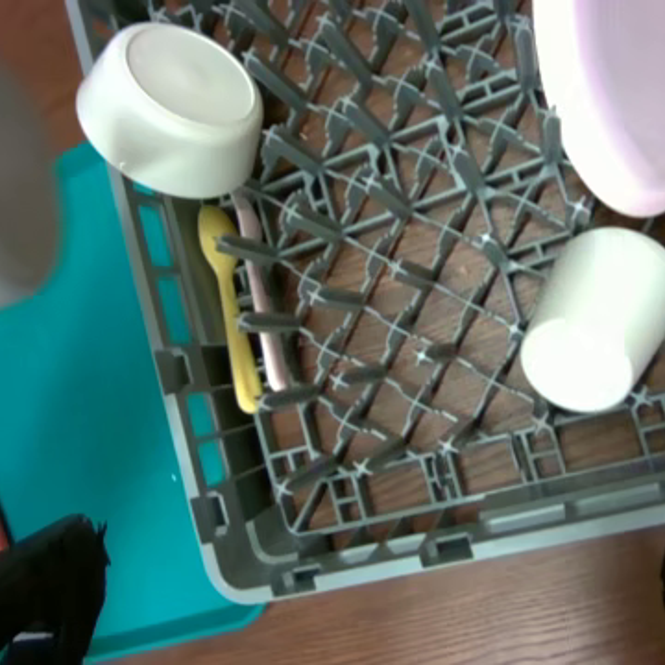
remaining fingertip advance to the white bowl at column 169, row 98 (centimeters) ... 30.7
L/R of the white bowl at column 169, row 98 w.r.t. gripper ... left
